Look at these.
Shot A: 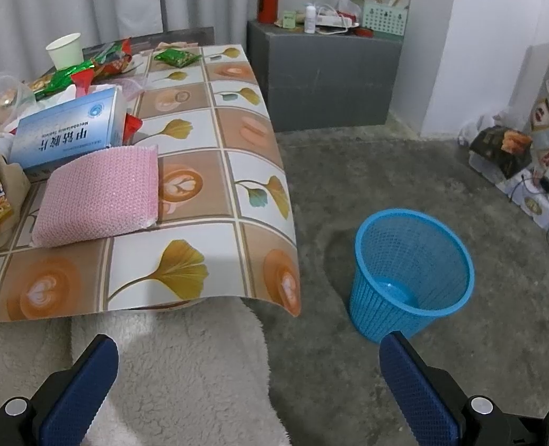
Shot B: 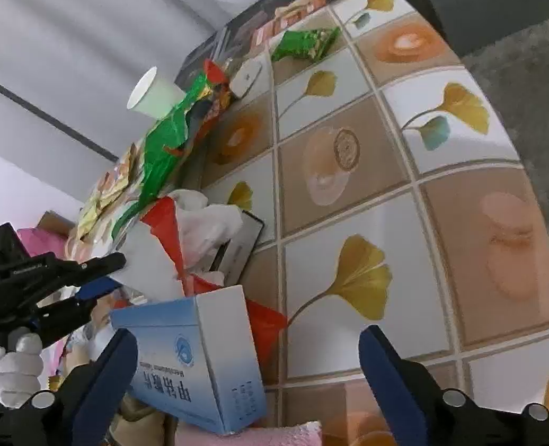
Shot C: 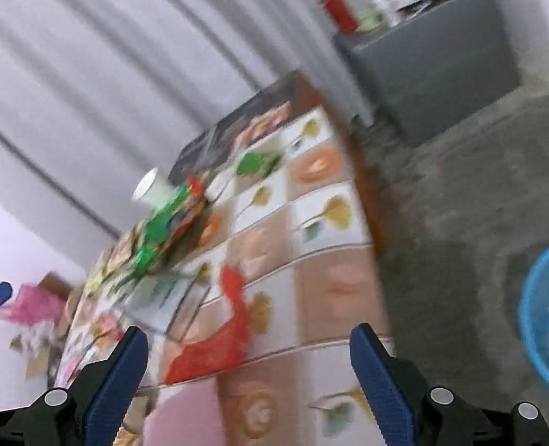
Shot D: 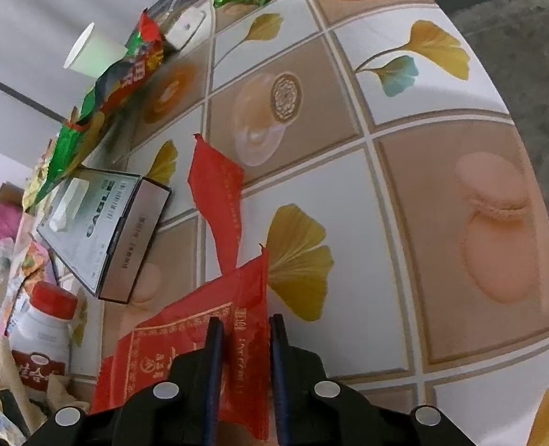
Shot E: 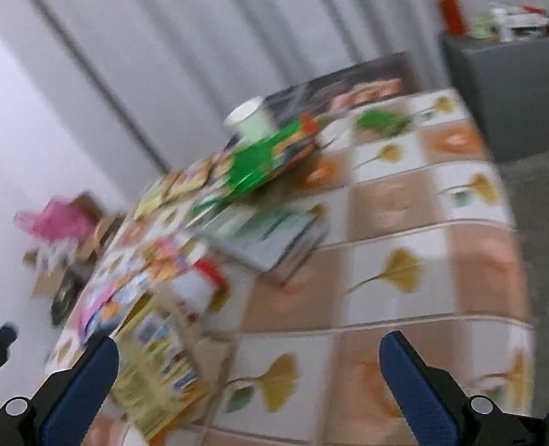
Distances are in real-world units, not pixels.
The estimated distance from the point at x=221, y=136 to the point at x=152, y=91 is 34.8cm.
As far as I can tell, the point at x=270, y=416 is 21.6cm from the camera.
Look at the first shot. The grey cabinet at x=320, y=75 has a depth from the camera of 110.0cm.
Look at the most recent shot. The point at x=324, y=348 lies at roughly 24.3cm from the camera.
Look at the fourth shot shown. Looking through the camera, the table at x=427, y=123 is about 12.5cm away.
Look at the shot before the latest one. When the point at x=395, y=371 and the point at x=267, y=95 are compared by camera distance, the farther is the point at x=267, y=95.
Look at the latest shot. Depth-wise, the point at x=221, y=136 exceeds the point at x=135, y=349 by 103.0cm.
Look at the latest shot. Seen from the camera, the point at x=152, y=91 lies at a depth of 118.6cm.
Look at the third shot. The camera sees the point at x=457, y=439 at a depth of 5.3cm.
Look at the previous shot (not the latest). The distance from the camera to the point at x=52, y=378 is 17.5cm.
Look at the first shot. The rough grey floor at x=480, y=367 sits 61.2cm from the camera.
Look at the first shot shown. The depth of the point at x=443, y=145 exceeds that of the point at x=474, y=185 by 18.7cm.
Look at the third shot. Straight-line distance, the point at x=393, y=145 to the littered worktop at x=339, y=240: 90.5cm.
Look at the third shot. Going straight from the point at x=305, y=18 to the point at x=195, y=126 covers 57.7cm.
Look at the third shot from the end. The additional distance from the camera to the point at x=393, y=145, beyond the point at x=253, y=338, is 80.3cm.
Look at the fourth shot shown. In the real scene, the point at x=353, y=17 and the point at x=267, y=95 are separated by 7.9cm, point to point.
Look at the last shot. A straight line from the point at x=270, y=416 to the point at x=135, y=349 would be 12.9cm long.
